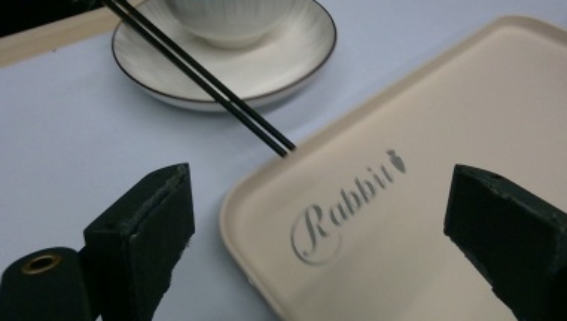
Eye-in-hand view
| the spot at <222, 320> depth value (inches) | 6.5 |
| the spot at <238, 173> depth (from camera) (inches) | 8.7 |
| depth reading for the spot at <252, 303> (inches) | 6.7 |
